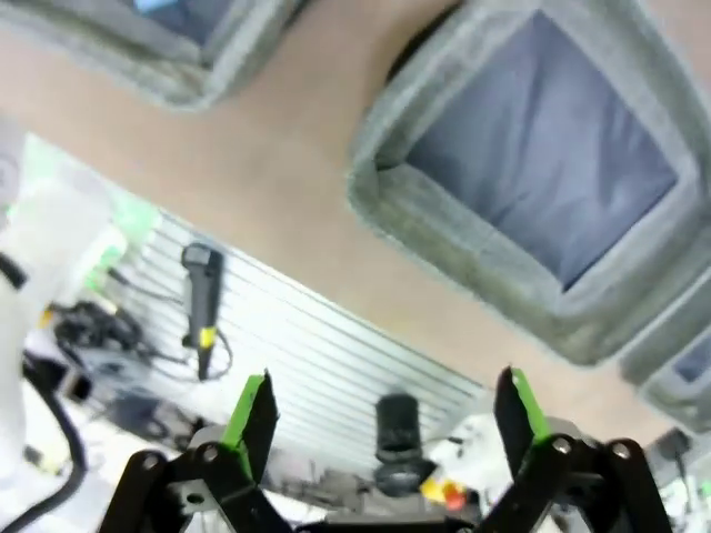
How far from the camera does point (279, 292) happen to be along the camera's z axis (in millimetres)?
566

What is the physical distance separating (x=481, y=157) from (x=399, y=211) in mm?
76

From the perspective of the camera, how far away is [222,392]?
0.707 meters

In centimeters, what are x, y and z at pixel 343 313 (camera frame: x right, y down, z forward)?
(-1.3, 5.2, 58.3)

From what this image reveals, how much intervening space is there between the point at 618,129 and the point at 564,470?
291mm

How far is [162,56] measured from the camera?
23.8 centimetres

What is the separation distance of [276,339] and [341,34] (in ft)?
1.549

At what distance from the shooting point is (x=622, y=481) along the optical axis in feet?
0.238

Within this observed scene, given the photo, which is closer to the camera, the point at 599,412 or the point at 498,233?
the point at 498,233

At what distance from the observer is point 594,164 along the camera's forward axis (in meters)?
0.282

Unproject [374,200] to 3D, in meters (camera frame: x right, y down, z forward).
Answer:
(0.015, -0.054, 0.279)

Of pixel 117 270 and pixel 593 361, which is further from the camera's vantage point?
pixel 117 270

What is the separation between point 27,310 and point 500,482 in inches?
28.21

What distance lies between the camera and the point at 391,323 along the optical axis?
398mm

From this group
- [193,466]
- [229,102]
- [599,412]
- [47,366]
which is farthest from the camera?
[47,366]

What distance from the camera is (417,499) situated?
2.998ft

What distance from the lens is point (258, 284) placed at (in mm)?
560

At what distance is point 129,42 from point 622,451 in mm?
350

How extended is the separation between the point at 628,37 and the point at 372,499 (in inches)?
40.21

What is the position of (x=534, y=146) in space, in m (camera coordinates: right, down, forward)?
(0.139, -0.100, 0.279)

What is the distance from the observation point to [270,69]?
262 millimetres

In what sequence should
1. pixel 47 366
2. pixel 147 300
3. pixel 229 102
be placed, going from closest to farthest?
pixel 229 102 < pixel 147 300 < pixel 47 366
